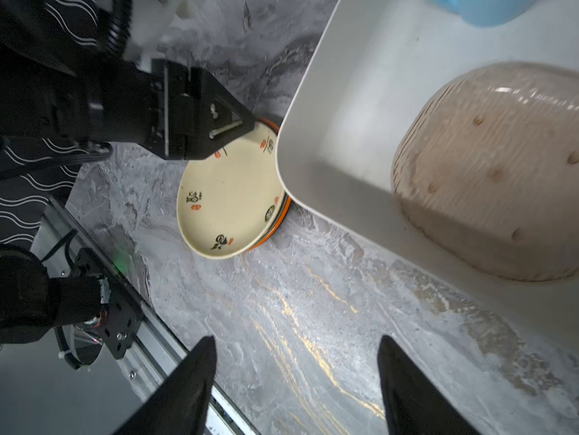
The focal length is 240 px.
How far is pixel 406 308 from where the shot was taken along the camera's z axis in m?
0.21

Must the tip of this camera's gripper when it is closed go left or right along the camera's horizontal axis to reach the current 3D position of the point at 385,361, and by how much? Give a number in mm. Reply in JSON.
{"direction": "right", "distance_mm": 33}

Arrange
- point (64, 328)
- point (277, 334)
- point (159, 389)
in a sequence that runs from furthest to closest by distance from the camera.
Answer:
point (64, 328)
point (277, 334)
point (159, 389)

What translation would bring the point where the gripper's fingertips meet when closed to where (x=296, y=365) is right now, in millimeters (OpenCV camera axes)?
(6, 90, 151)

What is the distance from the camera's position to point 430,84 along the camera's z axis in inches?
8.67

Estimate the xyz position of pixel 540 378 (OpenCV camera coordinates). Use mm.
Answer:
(174, 104, 167)

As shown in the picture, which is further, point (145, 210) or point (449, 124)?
point (145, 210)

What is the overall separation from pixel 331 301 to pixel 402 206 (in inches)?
4.26

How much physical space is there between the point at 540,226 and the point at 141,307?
45.2cm

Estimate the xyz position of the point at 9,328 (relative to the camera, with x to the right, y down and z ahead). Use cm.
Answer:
(-30.9, 11.5, 28.0)

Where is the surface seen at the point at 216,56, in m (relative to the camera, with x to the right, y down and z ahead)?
(-0.109, -0.228, 0.364)

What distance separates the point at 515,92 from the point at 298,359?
0.29 meters

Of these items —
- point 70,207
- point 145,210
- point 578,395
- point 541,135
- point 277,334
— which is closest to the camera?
point 578,395

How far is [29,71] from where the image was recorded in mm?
139

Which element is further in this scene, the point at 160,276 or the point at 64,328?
the point at 64,328

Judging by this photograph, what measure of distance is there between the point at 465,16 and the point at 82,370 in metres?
0.65

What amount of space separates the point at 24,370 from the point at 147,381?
1.146ft

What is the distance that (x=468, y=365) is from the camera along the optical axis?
0.608 feet

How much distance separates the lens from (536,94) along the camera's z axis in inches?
7.23

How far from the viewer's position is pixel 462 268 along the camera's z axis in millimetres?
192

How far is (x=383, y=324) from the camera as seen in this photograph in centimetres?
21.6

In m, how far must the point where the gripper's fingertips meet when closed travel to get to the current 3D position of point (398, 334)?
0.15

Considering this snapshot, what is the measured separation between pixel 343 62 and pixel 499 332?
0.24m

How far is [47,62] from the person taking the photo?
5.57 inches

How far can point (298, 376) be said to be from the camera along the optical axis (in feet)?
0.80

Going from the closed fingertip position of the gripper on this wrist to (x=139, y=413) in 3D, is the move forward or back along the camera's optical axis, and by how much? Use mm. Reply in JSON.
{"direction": "back", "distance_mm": 32}
